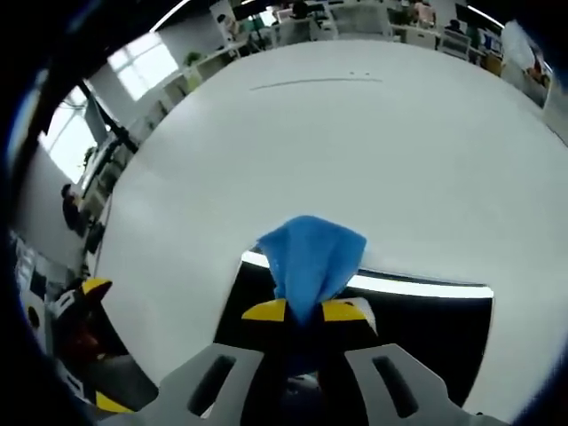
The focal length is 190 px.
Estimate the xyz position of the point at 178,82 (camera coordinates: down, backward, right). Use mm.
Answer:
(-2998, -2716, -2564)

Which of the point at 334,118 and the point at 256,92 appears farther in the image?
the point at 256,92

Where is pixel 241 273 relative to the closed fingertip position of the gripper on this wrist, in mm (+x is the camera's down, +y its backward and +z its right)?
(-6, -27, -58)

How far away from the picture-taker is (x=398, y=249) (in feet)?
0.439

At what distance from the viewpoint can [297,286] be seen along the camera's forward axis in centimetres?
10.0

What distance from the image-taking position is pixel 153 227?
0.228 metres

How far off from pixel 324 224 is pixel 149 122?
482.7 cm

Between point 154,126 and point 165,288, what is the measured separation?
4.729 m

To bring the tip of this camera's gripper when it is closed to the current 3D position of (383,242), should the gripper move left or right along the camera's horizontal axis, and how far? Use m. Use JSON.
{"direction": "right", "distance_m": 0.062}

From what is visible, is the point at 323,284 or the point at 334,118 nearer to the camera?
the point at 323,284

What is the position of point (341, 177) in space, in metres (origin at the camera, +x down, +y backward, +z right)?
(-0.041, -0.181, 0.047)

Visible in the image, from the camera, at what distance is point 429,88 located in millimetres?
234

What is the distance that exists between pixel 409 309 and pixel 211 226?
206mm

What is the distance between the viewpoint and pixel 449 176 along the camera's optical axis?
148 mm

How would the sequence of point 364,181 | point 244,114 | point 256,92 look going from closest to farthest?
point 364,181 < point 244,114 < point 256,92

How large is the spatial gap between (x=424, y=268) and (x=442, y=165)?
122 mm

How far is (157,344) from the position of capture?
139 millimetres

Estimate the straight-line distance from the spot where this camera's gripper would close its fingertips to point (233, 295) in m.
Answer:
0.068

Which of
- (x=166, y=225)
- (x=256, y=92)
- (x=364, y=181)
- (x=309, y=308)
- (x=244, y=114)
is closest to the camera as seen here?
(x=309, y=308)

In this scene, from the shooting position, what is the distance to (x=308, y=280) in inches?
3.98

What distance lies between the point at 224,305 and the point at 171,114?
29.66 inches

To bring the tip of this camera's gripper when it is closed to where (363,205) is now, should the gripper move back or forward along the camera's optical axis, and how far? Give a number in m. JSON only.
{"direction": "forward", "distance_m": 0.033}

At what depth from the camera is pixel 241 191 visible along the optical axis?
0.681ft

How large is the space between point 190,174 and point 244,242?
0.566ft

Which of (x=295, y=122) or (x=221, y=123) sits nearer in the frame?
(x=295, y=122)

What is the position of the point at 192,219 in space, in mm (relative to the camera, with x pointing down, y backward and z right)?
(3, -209, -128)

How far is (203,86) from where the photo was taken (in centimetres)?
60.3
